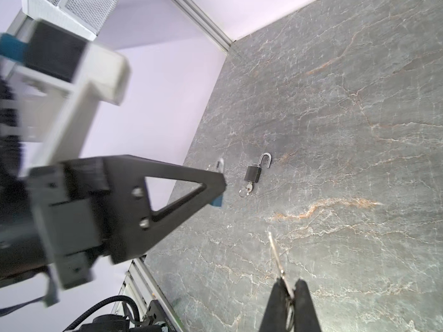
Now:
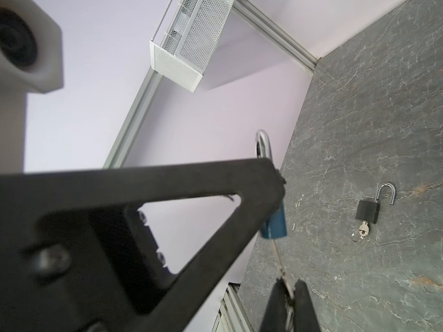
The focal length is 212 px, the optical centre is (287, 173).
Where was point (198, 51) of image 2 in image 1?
[89, 7]
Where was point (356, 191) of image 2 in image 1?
[248, 160]
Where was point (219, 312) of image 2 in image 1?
[124, 282]
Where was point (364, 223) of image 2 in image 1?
[249, 183]
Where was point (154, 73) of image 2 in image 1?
[27, 18]
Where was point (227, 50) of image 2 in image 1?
[130, 11]
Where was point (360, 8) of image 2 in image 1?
[265, 5]
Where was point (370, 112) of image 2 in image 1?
[264, 98]
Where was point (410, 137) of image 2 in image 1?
[284, 120]
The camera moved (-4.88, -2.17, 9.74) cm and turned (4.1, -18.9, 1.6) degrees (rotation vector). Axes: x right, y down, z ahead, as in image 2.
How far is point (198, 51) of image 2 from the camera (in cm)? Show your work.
In image 1: (89, 7)
Lens distortion: small, but non-square pixels can throw off triangulation
Depth ≈ 43.1 cm
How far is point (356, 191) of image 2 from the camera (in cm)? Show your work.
In image 1: (248, 160)
Lens distortion: small
Corrected for the turn = (248, 160) rotated by (-4.1, 18.9, -1.6) degrees = (318, 175)
Parallax in x = 318 - 356 = -38 px
Pixels from centre = 318 - 287 = 31 px
Depth = (focal length * move right - pixels from centre * move ahead) / parallax = (212 * (-4.88) - 31 * 9.74) / (-38) = (-1034.56 - 301.94) / (-38) = -1336.5 / (-38) = 35.2 cm
